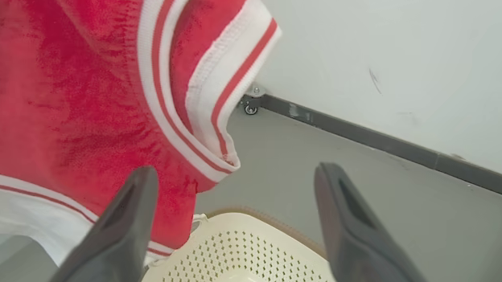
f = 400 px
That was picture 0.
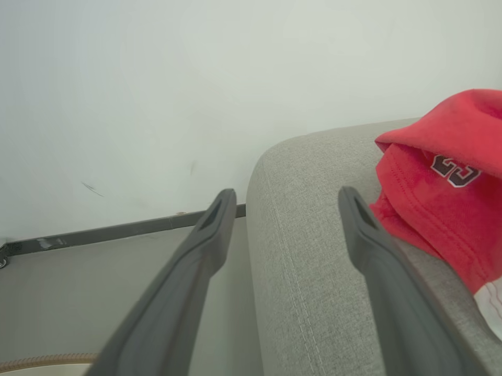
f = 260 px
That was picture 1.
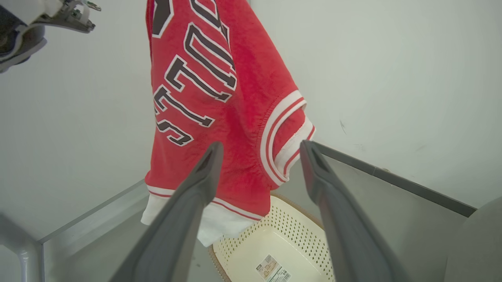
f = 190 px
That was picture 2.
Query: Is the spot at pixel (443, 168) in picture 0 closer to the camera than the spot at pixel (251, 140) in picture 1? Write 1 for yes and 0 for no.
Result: 0
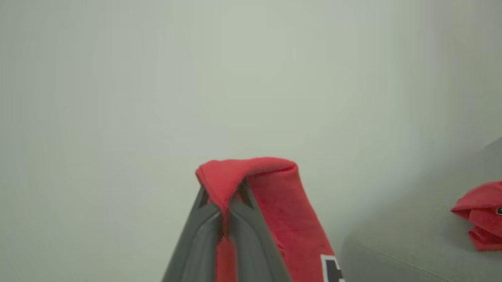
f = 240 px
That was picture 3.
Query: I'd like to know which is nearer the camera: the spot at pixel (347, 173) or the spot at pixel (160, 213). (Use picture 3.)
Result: The spot at pixel (160, 213).
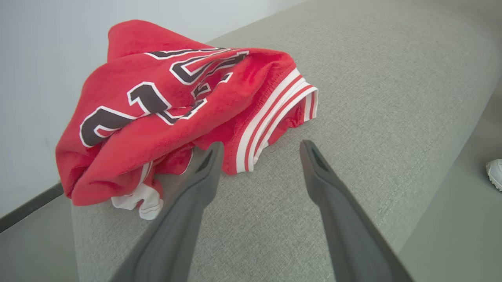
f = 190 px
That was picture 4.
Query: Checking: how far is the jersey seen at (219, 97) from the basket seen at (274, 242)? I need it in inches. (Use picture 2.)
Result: About 22.5 inches.
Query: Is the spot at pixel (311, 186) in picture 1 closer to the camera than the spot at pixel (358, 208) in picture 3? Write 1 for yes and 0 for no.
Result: 1
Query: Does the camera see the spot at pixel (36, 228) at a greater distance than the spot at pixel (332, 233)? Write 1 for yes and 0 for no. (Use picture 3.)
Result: 0
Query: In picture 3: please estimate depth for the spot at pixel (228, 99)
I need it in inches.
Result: About 31.4 inches.
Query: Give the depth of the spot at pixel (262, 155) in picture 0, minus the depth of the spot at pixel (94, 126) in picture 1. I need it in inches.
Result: 14.4 inches.
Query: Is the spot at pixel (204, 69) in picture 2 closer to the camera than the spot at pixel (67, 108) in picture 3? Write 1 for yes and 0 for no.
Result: 1
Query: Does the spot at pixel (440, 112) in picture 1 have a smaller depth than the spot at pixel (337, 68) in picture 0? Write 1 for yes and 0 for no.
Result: 1
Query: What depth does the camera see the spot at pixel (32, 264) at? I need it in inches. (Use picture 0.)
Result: About 32.5 inches.
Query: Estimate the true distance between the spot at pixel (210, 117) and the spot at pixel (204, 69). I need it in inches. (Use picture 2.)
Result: About 1.8 inches.
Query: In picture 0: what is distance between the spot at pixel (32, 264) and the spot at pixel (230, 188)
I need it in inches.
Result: About 19.0 inches.
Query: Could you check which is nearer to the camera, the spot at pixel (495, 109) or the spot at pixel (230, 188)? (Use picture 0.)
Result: The spot at pixel (495, 109).
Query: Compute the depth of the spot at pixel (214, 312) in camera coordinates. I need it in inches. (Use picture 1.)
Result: About 23.2 inches.
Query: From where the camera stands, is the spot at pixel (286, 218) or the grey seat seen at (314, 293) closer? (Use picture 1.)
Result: The grey seat seen at (314, 293).
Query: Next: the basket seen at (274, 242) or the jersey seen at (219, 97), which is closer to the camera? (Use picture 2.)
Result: The jersey.
